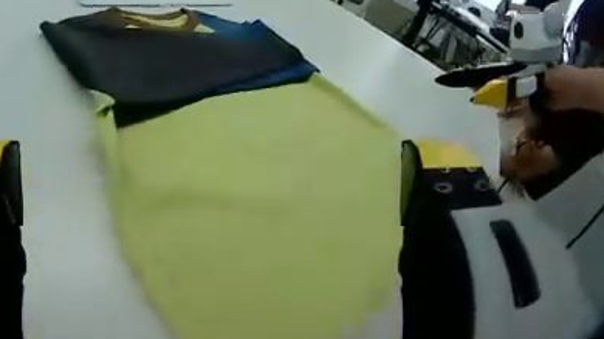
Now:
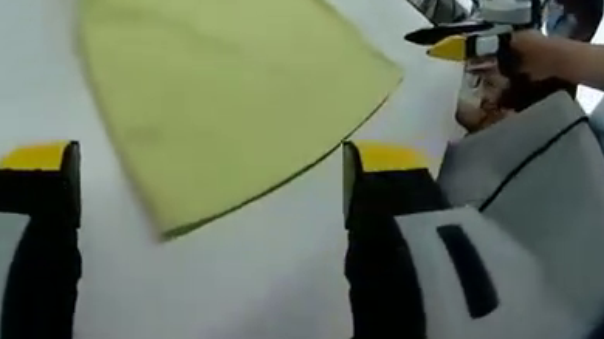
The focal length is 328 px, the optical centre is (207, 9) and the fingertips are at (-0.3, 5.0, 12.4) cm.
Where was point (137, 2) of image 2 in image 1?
[172, 181]
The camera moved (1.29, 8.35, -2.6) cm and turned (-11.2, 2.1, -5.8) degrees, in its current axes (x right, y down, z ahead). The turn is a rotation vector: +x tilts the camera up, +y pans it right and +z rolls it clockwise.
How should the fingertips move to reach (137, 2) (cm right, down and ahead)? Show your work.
Match in image 1: (172, 181)
Lens distortion: too large to triangulate
Estimated depth ≈ 26.2 cm
Right of the camera = (x − centre x) × depth ÷ focal length = (137 − 207) × 26.2 ÷ 328 = -5.6 cm
Down from the camera = (y − centre y) × depth ÷ focal length = (2 − 9) × 26.2 ÷ 328 = -0.6 cm
Offset = (right, down, depth) − fingertips = (-5.6, -0.6, 26.2) − (-0.3, 5.0, 12.4) = (-5.3, -5.6, 13.8) cm
If I closed now, would that point be between the fingertips? no
